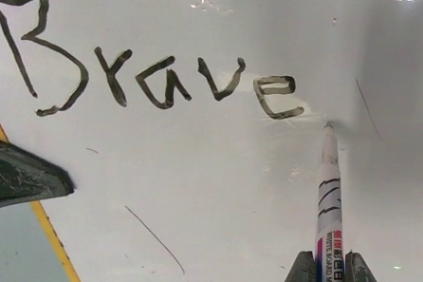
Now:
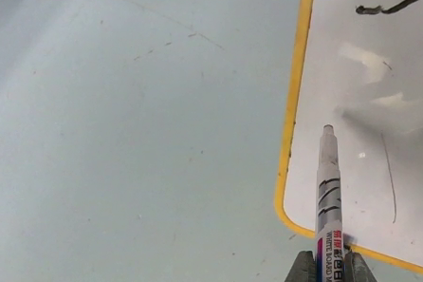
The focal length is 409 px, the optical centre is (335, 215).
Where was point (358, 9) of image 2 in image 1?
[38, 113]
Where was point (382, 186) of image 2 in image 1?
[156, 247]
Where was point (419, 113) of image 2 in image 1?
[144, 180]
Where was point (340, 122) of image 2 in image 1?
[86, 206]
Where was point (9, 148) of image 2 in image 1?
out of view
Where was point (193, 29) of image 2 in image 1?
out of view
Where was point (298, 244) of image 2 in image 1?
out of view
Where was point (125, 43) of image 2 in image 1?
out of view
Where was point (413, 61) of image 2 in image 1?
[110, 141]
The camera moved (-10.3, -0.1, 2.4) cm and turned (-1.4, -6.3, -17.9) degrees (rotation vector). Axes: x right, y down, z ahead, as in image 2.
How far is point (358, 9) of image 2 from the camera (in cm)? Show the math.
Match in image 1: (38, 113)
Lens distortion: small
Without the rotation = (38, 113) rotated by (1.4, 6.3, 17.9) degrees = (142, 34)
Disparity in x = 142 - 358 = -216 px
Pixels from centre = 142 - 335 = -193 px
Depth = (focal length * move right - pixels from centre * move ahead) / disparity = (409 * (-10.3) - (-193) * 2.4) / (-216) = (-4212.7 - (-463.2)) / (-216) = -3749.5 / (-216) = 17.4 cm
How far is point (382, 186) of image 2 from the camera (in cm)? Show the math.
Match in image 1: (156, 247)
Lens distortion: small
Without the rotation = (156, 247) rotated by (1.4, 6.3, 17.9) degrees = (207, 189)
Disparity in x = 207 - 382 = -175 px
Pixels from centre = 207 - 335 = -128 px
Depth = (focal length * move right - pixels from centre * move ahead) / disparity = (409 * (-10.3) - (-128) * 2.4) / (-175) = (-4212.7 - (-307.2)) / (-175) = -3905.5 / (-175) = 22.3 cm
